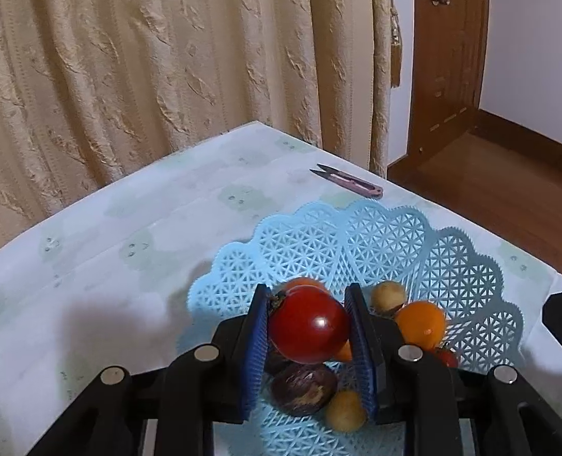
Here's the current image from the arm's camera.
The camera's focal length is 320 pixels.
need distance the surface at <486, 221> to the surface at <190, 102>
About 54.4 inches.

I'd like the distance from the camera to the surface at <190, 102>.
About 26.7 inches.

Need depth of the surface at <486, 221> from the camera.
About 51.3 inches.

distance from the surface at <67, 211> to the surface at <348, 235>?
About 14.4 inches.

What distance is the surface at <488, 52> from the camera at?
About 62.9 inches.

